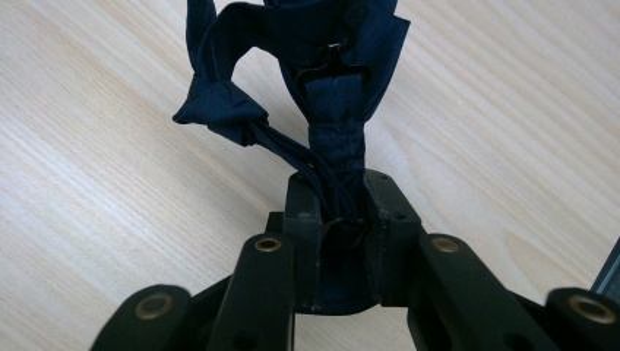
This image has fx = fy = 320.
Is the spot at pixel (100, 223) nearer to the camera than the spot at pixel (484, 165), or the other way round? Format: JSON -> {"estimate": "spot at pixel (100, 223)"}
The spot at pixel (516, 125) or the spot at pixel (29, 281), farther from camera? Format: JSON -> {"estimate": "spot at pixel (516, 125)"}
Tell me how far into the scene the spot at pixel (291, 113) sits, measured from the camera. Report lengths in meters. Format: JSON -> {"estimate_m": 0.166}
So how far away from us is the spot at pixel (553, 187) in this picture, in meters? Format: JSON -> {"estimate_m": 0.181}
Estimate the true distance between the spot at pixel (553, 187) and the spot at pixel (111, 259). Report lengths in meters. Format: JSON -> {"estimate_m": 0.237}
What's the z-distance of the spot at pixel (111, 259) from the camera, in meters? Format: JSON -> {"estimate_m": 0.147}
